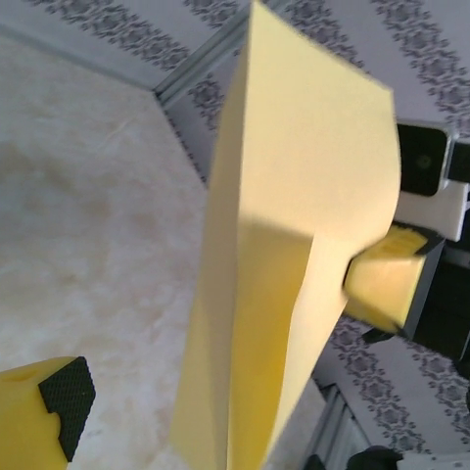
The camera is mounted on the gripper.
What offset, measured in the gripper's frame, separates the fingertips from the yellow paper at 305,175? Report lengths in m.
Head 0.010 m to the right, 0.026 m up and 0.082 m forward.
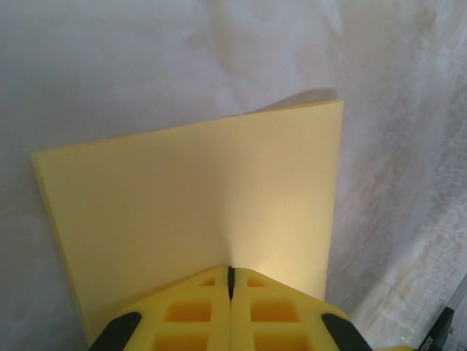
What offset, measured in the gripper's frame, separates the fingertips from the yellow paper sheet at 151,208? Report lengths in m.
Head 0.020 m to the left, 0.034 m up and 0.009 m back.
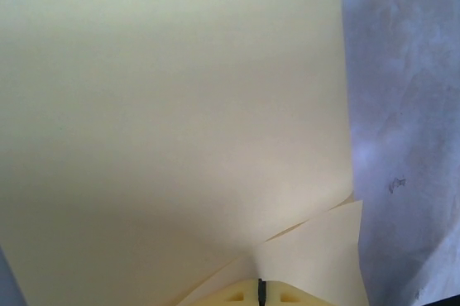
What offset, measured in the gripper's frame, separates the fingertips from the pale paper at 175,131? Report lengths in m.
Head 0.020 m to the left, 0.049 m up and 0.003 m forward.
